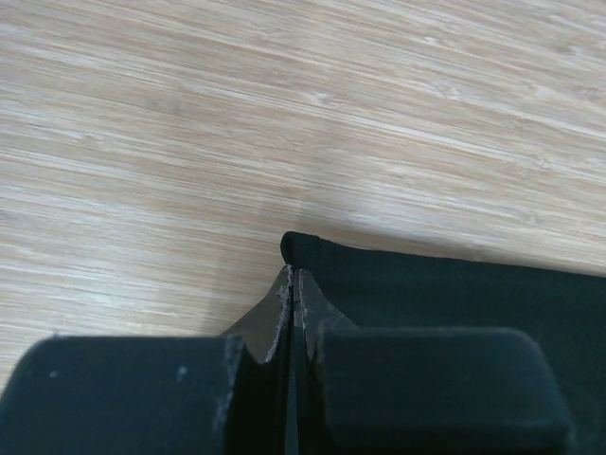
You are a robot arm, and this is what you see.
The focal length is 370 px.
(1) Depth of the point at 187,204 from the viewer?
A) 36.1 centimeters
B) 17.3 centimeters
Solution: B
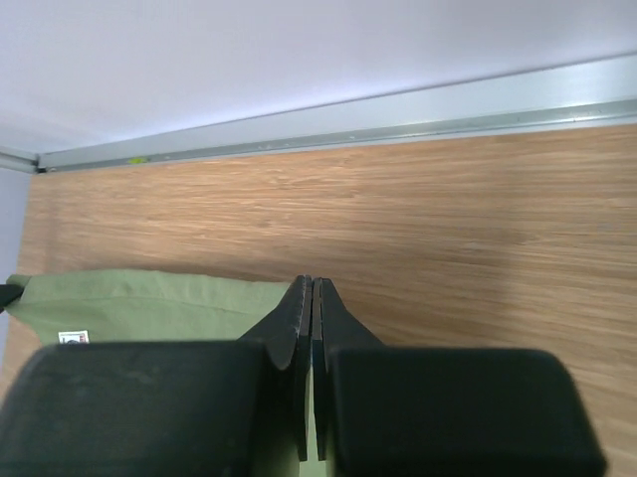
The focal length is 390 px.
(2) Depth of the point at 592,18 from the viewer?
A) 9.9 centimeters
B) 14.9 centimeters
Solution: B
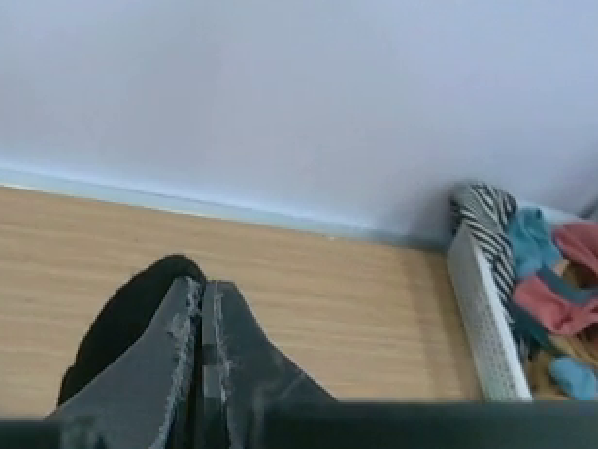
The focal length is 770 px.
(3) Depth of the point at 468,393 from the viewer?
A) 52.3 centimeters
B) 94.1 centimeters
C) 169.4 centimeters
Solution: B
